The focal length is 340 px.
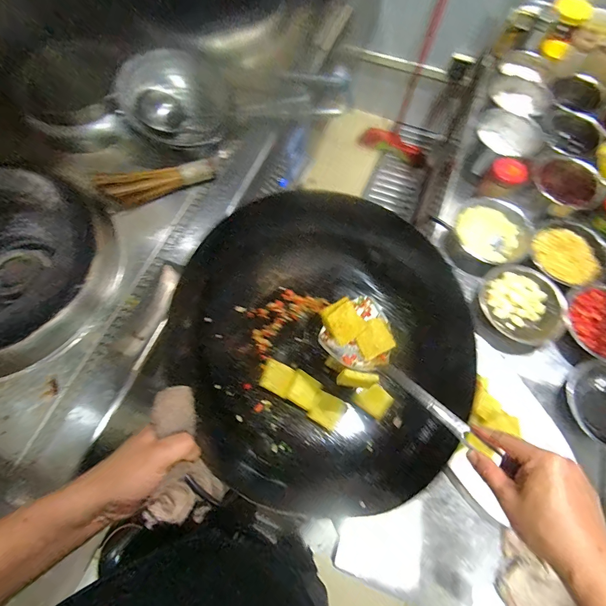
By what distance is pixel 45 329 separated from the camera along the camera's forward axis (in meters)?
0.707

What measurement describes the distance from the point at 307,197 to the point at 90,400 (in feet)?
1.851

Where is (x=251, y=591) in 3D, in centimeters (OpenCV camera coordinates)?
(-6.3, 35.4, 42.1)

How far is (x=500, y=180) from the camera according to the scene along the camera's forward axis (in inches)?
29.82

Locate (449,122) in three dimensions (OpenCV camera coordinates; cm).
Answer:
(71.2, -87.5, 166.8)

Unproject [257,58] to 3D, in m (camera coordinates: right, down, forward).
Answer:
(-0.138, -0.737, 1.036)

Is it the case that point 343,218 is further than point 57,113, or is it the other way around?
point 57,113

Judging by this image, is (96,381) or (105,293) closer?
(96,381)

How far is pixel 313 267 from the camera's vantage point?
1.892 ft

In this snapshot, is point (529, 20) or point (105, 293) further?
point (529, 20)

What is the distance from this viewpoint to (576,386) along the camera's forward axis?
0.647m

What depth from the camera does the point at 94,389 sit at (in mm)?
676

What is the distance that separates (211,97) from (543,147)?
0.835 meters

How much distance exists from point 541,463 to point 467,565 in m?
0.379

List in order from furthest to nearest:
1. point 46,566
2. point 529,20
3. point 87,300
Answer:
point 529,20, point 87,300, point 46,566

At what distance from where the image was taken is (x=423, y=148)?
1.752 metres

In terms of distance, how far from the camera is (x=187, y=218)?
2.842 ft

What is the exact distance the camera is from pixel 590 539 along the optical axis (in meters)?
0.282

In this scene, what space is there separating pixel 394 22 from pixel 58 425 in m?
1.872

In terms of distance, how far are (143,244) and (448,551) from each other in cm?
87.6

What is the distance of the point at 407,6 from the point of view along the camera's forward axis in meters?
1.426

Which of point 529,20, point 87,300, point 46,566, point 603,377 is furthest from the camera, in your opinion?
point 529,20

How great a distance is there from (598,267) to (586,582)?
67.7 cm
